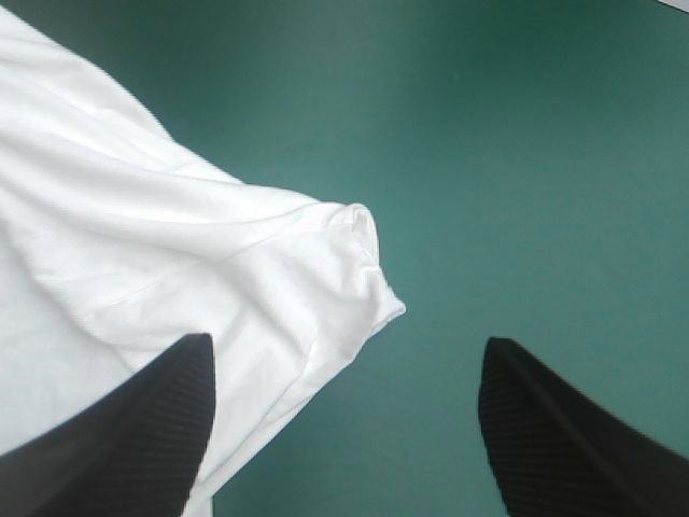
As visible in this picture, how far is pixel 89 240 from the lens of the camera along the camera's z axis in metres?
0.343

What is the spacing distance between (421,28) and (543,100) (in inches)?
4.45

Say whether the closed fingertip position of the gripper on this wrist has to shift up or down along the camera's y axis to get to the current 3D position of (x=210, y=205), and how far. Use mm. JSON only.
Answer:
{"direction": "up", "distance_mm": 51}

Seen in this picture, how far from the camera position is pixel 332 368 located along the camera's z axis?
0.347 m

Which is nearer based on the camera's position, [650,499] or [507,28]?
[650,499]

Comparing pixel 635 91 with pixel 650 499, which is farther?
pixel 635 91

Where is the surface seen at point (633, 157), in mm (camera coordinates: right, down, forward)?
(231, -60, 428)

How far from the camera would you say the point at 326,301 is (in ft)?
1.176

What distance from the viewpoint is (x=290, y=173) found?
37.9 centimetres

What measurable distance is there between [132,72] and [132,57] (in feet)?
0.040

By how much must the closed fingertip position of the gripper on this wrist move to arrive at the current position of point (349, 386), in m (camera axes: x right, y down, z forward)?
(0.002, 0.068, 0.227)

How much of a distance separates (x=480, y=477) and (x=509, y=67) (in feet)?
1.007

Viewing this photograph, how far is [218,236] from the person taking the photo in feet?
1.177

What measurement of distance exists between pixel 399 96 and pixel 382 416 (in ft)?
0.765

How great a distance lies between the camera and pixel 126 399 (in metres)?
0.089

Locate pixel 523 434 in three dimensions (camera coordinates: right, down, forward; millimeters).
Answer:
(33, 37, 98)

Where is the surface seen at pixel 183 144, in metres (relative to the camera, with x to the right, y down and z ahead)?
(-0.111, -0.062, 0.372)

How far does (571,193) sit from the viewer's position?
41.1cm

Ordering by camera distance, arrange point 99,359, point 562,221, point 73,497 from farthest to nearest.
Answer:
point 562,221 → point 99,359 → point 73,497

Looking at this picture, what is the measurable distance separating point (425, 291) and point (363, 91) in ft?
0.519

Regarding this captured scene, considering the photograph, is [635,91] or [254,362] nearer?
[254,362]

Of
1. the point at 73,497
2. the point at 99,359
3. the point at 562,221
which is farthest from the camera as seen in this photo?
the point at 562,221

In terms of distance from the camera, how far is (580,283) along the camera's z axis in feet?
1.291

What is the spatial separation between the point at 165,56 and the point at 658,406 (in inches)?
16.96

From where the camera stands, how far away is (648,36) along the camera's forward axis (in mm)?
461

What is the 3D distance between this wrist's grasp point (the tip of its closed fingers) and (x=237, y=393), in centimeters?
23.4

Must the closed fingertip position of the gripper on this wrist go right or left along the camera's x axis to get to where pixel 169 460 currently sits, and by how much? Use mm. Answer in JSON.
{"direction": "left", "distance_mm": 32}
